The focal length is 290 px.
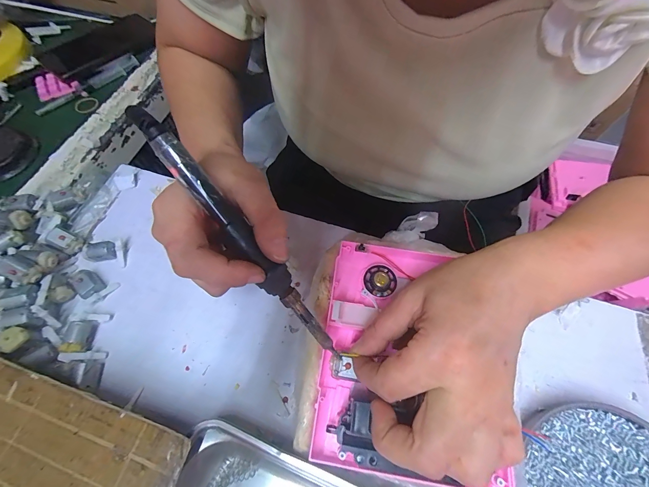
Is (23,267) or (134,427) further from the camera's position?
(23,267)

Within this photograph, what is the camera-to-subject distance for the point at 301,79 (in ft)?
0.750

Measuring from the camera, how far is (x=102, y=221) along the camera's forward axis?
12.52 inches

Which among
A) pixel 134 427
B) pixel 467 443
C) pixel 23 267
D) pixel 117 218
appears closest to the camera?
pixel 467 443

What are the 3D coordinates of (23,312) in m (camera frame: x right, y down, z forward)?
(-0.250, 0.057, 0.238)

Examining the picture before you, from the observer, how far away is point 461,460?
0.140 m

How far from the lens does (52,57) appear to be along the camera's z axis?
43.4 cm

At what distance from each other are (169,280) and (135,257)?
4.8cm

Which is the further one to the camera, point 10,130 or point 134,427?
point 10,130

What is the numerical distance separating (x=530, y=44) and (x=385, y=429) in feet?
0.769

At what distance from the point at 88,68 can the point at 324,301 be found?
1.599ft

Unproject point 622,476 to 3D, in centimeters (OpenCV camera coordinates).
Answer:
(21.2, 16.6, 20.4)

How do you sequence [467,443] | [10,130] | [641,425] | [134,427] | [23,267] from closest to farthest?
[467,443] → [134,427] → [641,425] → [23,267] → [10,130]

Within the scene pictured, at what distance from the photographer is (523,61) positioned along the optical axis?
0.173 m

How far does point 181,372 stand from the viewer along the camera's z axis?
0.823 ft

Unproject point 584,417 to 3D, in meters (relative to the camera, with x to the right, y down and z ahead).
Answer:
(0.198, 0.132, 0.218)

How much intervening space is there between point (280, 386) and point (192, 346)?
0.292 feet

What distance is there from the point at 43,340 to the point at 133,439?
142 millimetres

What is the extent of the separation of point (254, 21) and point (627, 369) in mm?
465

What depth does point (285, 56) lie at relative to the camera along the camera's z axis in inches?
9.12

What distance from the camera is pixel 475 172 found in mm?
235

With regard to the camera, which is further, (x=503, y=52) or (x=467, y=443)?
(x=503, y=52)

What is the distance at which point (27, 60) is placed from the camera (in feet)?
1.440
